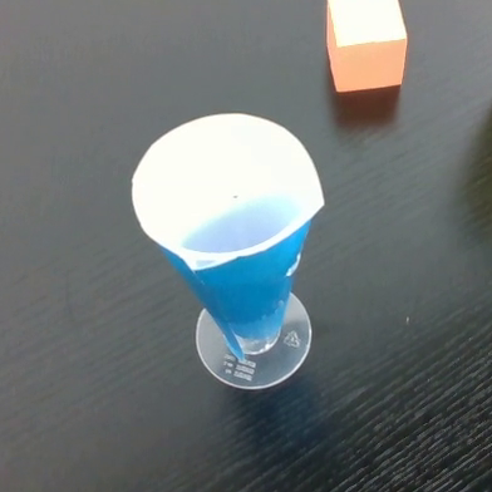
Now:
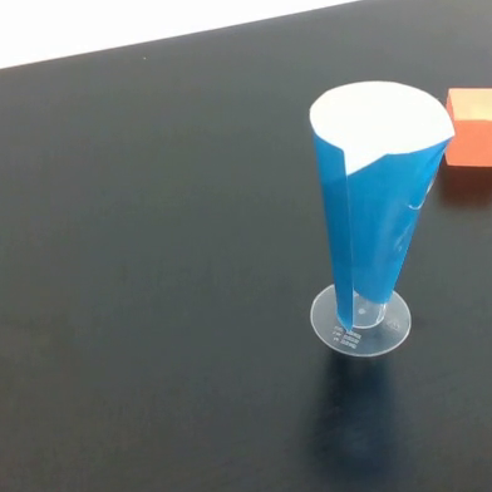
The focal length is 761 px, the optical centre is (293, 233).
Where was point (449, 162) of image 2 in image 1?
[339, 89]
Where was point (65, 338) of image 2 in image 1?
out of view
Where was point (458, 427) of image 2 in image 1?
[372, 468]
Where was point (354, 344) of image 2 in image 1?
[250, 375]
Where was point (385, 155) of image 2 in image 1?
[237, 257]
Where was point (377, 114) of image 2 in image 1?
[222, 172]
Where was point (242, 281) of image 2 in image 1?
[112, 307]
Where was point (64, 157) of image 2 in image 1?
out of view
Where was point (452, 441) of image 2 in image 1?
[367, 488]
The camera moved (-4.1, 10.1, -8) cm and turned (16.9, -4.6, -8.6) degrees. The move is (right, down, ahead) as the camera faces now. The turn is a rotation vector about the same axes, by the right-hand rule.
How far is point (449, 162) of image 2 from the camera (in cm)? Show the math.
Same point in image 1: (339, 89)
Lens distortion: small
Corrected for the turn = (339, 89) rotated by (-16.9, 4.6, 8.6) degrees = (404, 328)
Shift in y = 328 - 162 = 166 px
Pixels from centre = 328 - 233 = 95 px
Depth = (focal length · move down - pixels from centre · move ahead) / shift = (761 · 10.1 - 95 · (-8)) / 166 = (7686.1 - (-760)) / 166 = 8446.1 / 166 = 50.9 cm
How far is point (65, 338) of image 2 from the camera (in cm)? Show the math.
Same point in image 1: out of view, so can't triangulate
Depth by eye ≈ 38.8 cm
